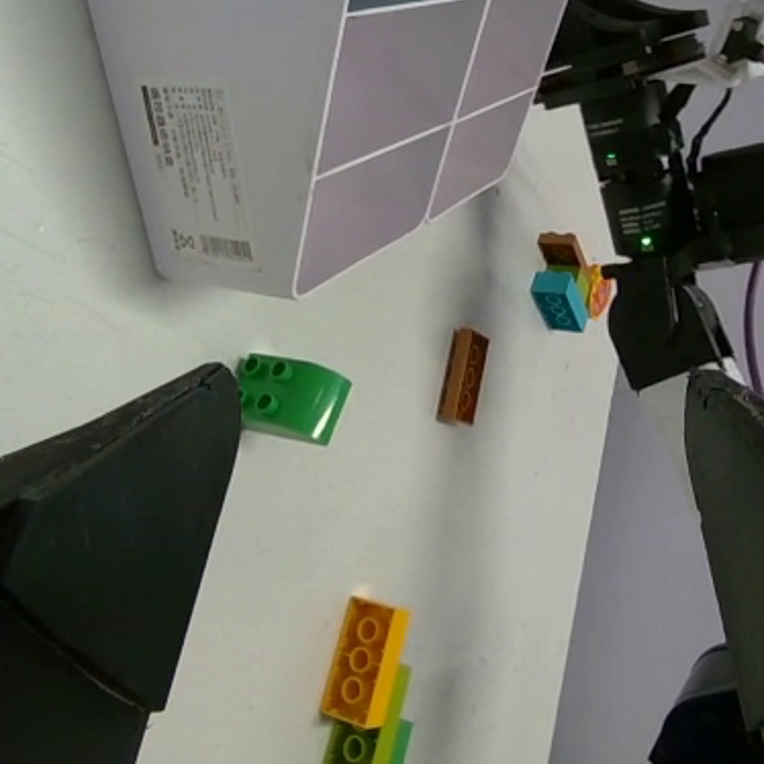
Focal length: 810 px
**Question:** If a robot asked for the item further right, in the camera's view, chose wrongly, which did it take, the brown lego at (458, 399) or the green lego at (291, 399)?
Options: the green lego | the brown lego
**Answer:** the green lego

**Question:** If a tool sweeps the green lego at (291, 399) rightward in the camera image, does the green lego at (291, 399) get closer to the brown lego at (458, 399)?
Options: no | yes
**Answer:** yes

